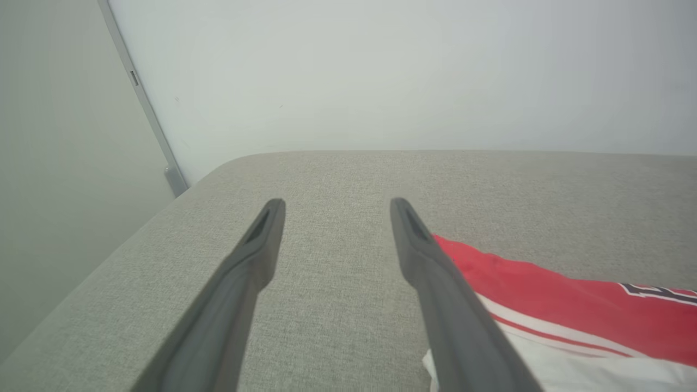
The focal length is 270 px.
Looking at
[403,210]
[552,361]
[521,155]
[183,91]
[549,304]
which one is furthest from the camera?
[183,91]

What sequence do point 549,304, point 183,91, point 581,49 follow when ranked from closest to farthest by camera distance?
point 549,304, point 581,49, point 183,91

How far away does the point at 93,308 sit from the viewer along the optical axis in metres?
0.254

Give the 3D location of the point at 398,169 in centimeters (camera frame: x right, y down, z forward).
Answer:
(7.9, -2.7, 41.4)

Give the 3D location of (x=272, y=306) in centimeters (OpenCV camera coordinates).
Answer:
(-6.5, 10.4, 22.9)

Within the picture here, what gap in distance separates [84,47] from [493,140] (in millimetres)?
992

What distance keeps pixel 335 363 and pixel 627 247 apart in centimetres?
28.6

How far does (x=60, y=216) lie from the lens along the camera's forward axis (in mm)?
571

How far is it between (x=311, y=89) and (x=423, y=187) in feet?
1.402

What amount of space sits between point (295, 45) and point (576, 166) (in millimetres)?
592

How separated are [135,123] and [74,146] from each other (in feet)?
0.564

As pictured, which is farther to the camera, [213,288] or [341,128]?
[341,128]

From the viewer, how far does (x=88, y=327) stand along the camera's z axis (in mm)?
235

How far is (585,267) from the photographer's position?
0.743 ft

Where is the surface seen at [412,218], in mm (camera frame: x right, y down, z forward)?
(22, 10, 90)

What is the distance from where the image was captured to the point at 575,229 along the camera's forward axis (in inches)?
10.37

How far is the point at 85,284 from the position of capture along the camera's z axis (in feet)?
0.948

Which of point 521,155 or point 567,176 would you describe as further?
point 521,155

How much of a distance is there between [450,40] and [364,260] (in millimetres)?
513

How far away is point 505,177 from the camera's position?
0.360 metres

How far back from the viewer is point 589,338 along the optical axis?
0.168 m

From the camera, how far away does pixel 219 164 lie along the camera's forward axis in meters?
0.846

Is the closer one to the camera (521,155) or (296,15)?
(521,155)
